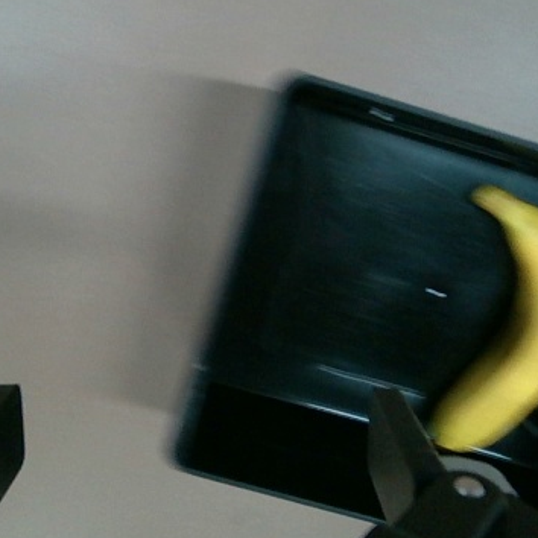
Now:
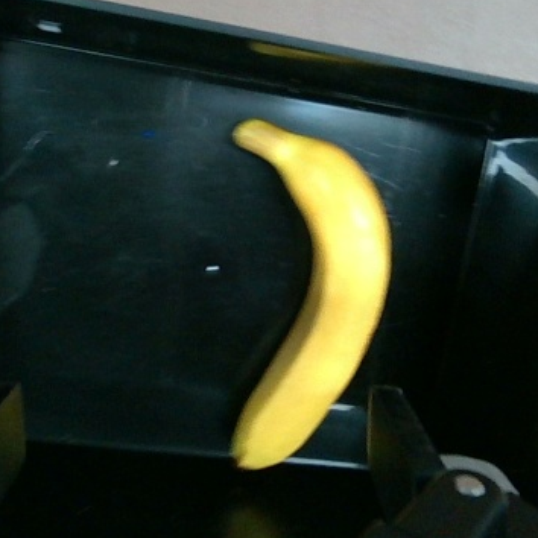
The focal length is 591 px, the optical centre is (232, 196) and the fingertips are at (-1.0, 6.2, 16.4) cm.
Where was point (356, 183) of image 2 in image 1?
out of view
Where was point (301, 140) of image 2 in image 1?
[530, 208]
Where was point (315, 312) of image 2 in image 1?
[518, 340]
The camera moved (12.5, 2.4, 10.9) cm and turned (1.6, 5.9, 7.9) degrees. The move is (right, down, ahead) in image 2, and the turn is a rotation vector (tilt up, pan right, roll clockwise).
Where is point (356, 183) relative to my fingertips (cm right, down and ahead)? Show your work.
Match in image 1: out of view, so can't triangulate
Estimated depth ~ 29.7 cm
Right of the camera = (x - centre x) * depth / focal length = (356 - 232) * 29.7 / 591 = 6.2 cm
Down from the camera = (y - centre y) * depth / focal length = (183 - 196) * 29.7 / 591 = -0.7 cm
Offset = (right, down, depth) - fingertips = (6.2, -0.7, 29.7) - (-1.0, 6.2, 16.4) = (7.2, -6.9, 13.3) cm
Between the fingers? no
